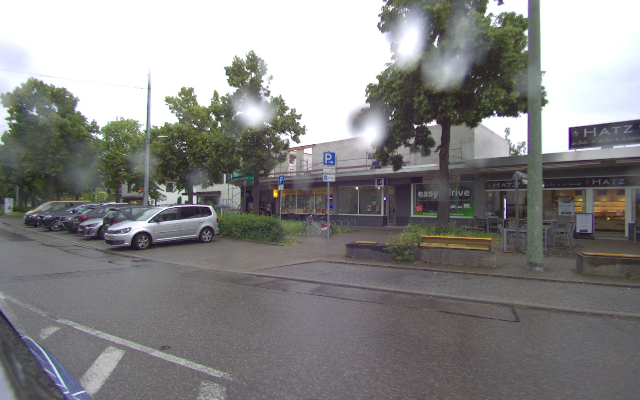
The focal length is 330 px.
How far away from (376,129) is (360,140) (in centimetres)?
980

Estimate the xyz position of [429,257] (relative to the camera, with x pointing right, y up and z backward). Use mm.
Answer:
(3073, -1530, -8895)

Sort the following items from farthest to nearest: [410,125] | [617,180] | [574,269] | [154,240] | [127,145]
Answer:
[127,145] > [617,180] > [410,125] > [154,240] > [574,269]

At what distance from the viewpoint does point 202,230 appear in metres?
14.1

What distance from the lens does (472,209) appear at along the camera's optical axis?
1908 centimetres

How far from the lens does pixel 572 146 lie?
15058 mm

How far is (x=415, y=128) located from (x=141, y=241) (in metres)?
11.8

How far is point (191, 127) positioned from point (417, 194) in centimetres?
1740

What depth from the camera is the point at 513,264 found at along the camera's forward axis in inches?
345

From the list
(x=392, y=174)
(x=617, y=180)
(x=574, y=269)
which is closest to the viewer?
(x=574, y=269)

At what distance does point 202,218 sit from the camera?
46.4 feet

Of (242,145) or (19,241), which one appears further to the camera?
(242,145)

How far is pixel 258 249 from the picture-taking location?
11793mm

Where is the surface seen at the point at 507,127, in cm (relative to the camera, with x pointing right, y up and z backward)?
(2007, 727, -3472)

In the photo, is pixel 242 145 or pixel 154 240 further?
pixel 242 145

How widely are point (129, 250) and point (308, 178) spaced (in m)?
15.0

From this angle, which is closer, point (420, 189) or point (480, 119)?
point (480, 119)

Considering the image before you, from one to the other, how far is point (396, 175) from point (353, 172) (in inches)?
118

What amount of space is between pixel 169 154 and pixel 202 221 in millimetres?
13116

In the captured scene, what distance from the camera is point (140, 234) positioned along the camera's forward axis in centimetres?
1222

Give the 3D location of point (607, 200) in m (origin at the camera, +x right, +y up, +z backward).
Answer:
(16.97, -0.09, -19.31)

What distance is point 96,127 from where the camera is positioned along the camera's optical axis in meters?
33.5

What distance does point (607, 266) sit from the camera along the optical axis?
7280mm
